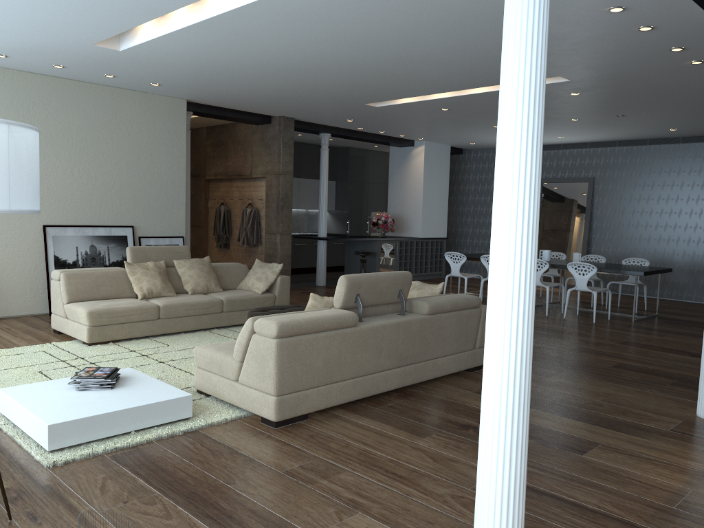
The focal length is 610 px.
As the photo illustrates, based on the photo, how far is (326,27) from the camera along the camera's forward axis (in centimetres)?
525

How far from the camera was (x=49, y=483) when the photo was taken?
10.1 ft

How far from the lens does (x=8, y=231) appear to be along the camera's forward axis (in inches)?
291

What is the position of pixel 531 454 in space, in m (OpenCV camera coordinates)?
(1.07, 1.14, 3.66)

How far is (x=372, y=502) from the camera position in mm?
2973

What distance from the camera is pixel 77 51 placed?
6.38 metres

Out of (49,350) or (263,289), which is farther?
(263,289)

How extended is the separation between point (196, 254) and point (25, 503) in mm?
9609

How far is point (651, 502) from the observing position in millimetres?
3076

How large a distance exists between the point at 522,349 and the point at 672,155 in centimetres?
1069

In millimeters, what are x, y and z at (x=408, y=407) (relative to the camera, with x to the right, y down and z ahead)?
(411, 1052, 4473)

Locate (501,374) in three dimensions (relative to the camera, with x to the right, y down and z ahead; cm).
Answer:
(55, 40, 224)

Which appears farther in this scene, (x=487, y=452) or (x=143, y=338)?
(x=143, y=338)

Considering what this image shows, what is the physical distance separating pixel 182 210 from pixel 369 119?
3475 millimetres

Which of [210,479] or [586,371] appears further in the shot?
[586,371]

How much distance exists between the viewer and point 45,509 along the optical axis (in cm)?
280

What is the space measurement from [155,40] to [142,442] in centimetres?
396

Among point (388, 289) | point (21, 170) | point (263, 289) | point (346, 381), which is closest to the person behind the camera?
point (21, 170)

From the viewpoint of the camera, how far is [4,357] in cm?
547

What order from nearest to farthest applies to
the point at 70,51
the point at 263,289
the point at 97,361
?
the point at 97,361, the point at 70,51, the point at 263,289

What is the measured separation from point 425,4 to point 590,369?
362 cm

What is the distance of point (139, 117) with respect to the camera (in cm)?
845

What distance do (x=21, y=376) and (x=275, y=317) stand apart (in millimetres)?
2363
